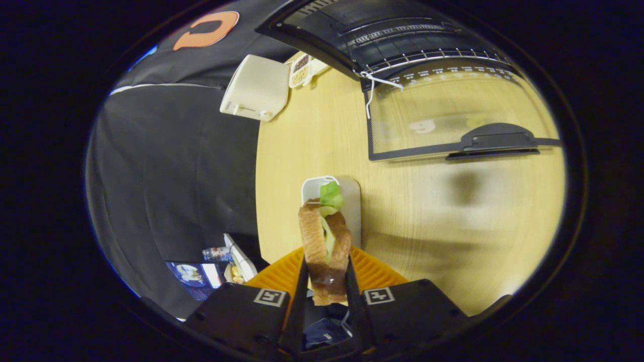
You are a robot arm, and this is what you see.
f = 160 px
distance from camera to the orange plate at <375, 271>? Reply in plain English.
Maybe 9.1 cm.
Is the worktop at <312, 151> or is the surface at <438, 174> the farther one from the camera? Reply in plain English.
It's the worktop at <312, 151>.
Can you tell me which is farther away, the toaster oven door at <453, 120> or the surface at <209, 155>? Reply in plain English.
That's the surface at <209, 155>.
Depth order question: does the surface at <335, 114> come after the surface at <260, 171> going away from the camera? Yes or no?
no
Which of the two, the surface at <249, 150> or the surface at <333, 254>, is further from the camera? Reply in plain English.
Looks like the surface at <249, 150>.
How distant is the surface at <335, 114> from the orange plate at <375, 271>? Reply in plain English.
roughly 26.0 cm
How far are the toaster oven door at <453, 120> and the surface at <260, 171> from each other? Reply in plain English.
That's roughly 47.1 cm.
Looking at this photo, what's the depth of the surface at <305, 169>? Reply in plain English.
Close to 30.2 cm.
